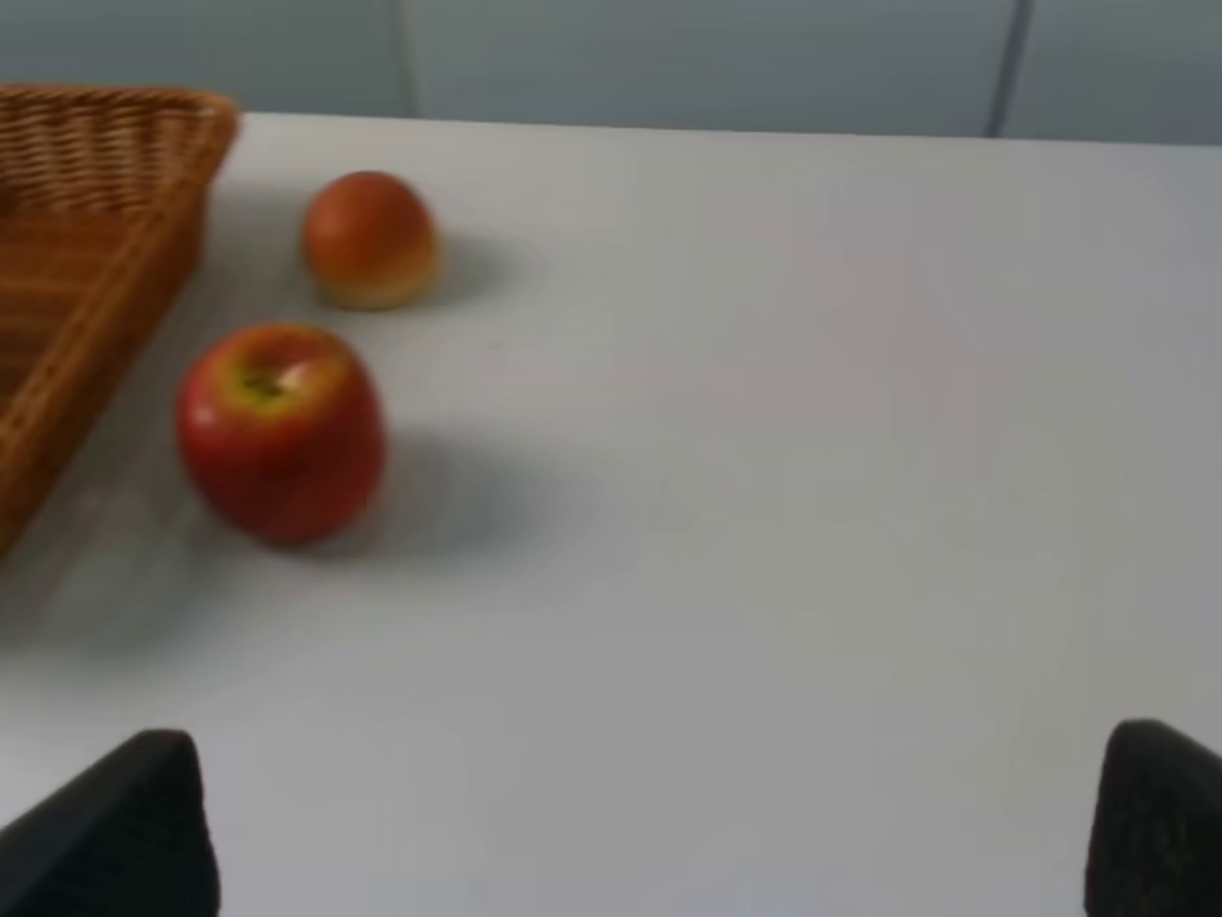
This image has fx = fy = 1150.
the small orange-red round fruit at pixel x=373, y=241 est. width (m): 0.07
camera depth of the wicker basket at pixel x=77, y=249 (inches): 23
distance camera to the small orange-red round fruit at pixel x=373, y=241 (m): 0.55
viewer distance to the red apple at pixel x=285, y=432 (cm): 43
